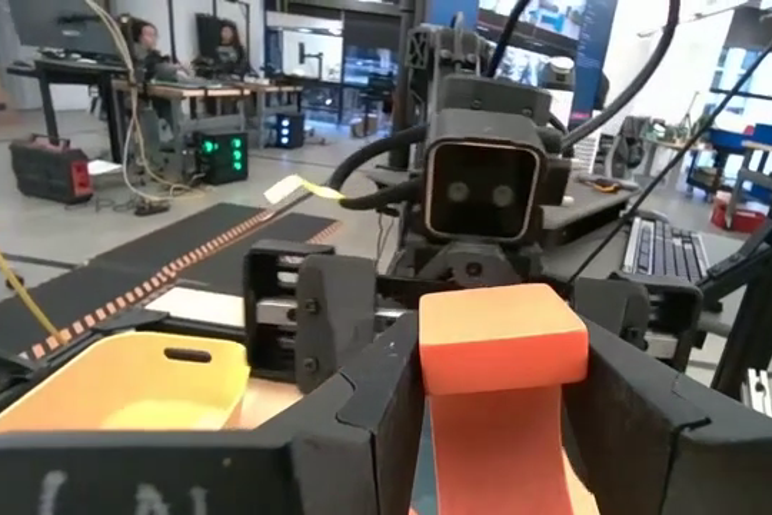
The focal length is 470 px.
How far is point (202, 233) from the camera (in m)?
3.166
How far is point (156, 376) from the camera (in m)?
0.458
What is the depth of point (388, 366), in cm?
7.8
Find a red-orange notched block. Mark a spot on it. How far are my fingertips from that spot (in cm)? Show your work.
Where the fingertips would meet: at (488, 343), depth ≈ 11.0 cm
Red-orange notched block: at (503, 335), depth ≈ 8.2 cm
Ahead = object depth - fingertip depth = 8.2 - 11.0 = -2.8 cm
Right of the fingertips ≈ 0.0 cm
Down from the fingertips ≈ -0.6 cm
Straight-line distance = √(ahead² + right² + down²) = √((-2.8)² + 0.0² + (-0.6)²) = 2.9 cm
